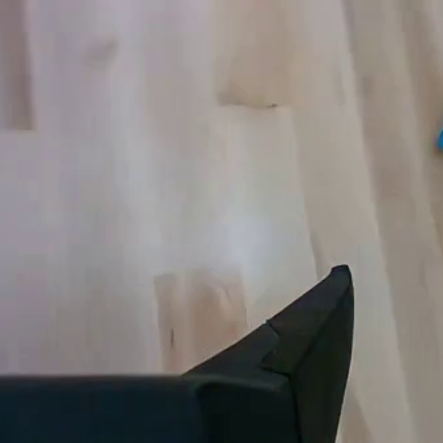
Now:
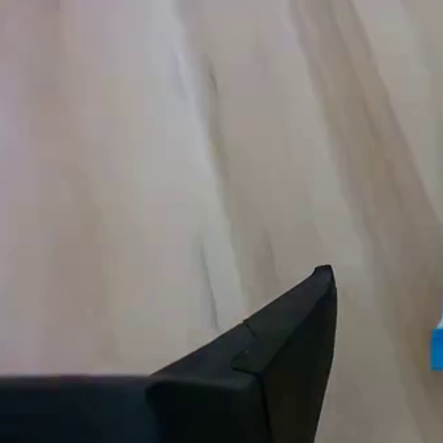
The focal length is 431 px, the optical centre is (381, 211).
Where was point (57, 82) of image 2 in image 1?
out of view
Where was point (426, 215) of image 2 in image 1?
[441, 84]
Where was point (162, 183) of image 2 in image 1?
[322, 25]
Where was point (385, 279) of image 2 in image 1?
[421, 106]
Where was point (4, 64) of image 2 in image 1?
out of view
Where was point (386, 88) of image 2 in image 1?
[430, 18]
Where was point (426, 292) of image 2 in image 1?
[438, 118]
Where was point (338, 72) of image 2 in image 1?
[410, 1]
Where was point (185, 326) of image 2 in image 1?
[330, 99]
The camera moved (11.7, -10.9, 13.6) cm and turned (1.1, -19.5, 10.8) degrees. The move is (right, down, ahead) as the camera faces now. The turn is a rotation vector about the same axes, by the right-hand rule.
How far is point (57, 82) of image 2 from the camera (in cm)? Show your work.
Match in image 1: out of view, so can't triangulate
Estimated depth ≈ 16.1 cm
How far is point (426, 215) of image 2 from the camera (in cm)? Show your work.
Match in image 1: (441, 84)
Lens distortion: small
With the camera's turn undone = (441, 84) rotated by (-1.1, 19.5, -10.8) degrees = (574, 56)
Shift in y = 56 − 215 = -159 px
Pixels from centre = 56 − 211 = -155 px
Depth = (focal length × move down − pixels from centre × move ahead) ÷ shift = (431 × (-10.9) − (-155) × 13.6) ÷ (-159) = (-4697.9 − (-2108)) ÷ (-159) = -2589.9 ÷ (-159) = 16.3 cm
